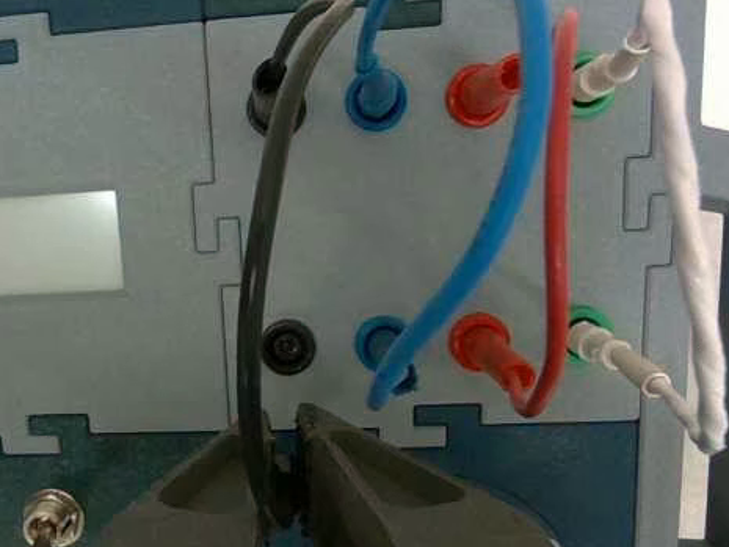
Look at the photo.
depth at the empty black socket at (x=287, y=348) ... 163 millimetres.
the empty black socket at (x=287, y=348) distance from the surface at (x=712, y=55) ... 186 millimetres.
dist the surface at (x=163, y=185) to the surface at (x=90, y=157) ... 20 millimetres.
